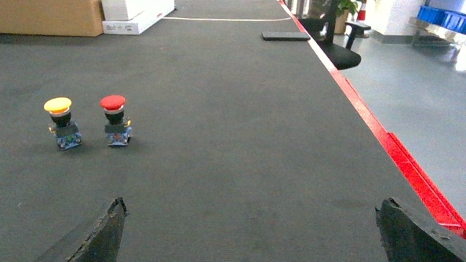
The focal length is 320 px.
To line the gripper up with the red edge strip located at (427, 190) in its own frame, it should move 277 millimetres to the right and 217 millimetres down.
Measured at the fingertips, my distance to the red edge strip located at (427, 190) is 445 millimetres.
